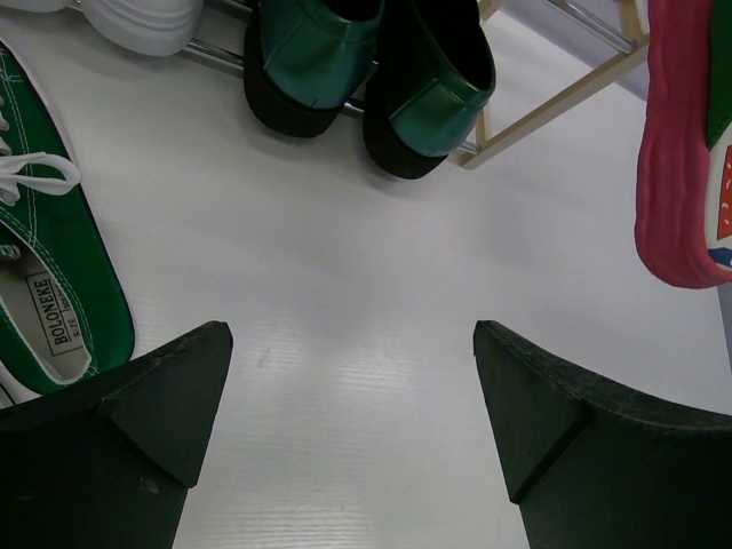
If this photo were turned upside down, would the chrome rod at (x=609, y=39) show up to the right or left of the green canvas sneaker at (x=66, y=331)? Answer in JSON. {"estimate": "left"}
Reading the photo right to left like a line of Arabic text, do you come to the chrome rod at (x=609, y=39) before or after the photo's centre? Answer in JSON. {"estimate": "before"}
